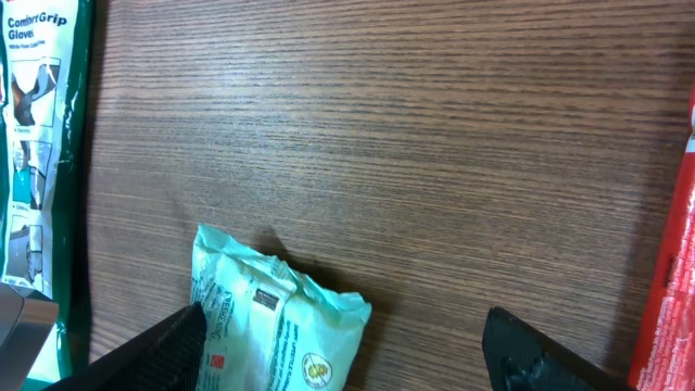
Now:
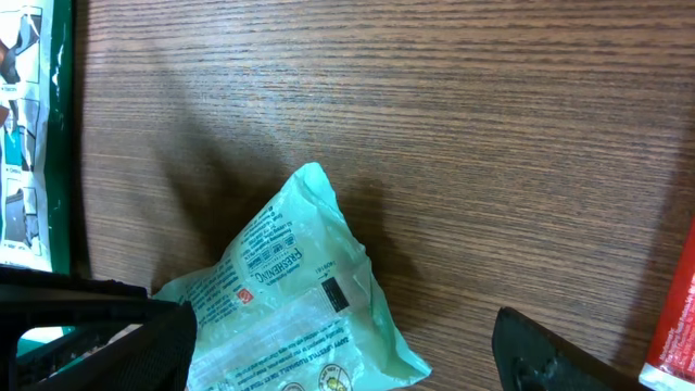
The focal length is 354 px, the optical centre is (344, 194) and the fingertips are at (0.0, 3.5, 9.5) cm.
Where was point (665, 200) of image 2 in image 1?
[630, 248]
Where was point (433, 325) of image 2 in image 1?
[425, 362]
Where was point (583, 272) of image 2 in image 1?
[562, 313]
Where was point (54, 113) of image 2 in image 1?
[65, 154]
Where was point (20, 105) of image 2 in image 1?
[32, 147]
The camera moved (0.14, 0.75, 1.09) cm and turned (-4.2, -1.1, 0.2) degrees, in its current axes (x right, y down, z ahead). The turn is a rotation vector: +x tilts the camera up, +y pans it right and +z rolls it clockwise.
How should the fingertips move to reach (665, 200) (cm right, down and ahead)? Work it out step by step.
In image 1: (630, 248)
Lens distortion: small
Without the rotation = (630, 248) rotated by (4.2, 1.1, -0.2) degrees = (639, 221)
Shift in x = 639 - 665 = -26 px
Pixels from centre = 639 - 344 = 295 px
Depth = (focal length * move right - pixels from centre * move ahead) / shift = (354 * 0.14 - 295 * 1.09) / (-26) = (49.56 - 321.55) / (-26) = -271.99 / (-26) = 10.5 cm
Right of the camera: about 9.7 cm
Down from the camera: about 0.2 cm
From the fingertips = (right, down, depth) - fingertips = (9.7, 0.2, 10.5) - (0.0, 3.5, 9.5) = (9.7, -3.3, 1.0) cm
Between the fingers? no
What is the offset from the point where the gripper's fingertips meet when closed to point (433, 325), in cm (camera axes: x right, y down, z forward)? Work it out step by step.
In image 1: (425, 362)
Lens distortion: small
Without the rotation = (425, 362) rotated by (4.2, 1.1, -0.2) degrees = (430, 332)
Shift in y = 332 - 325 = 7 px, too small to triangulate
Depth by eye: about 13.7 cm
Right of the camera = (x - centre x) * depth / focal length = (433 - 344) * 13.7 / 354 = 3.4 cm
Down from the camera = (y - centre y) * depth / focal length = (325 - 194) * 13.7 / 354 = 5.1 cm
From the fingertips = (right, down, depth) - fingertips = (3.4, 5.1, 13.7) - (0.0, 3.5, 9.5) = (3.4, 1.6, 4.2) cm
Between the fingers? no
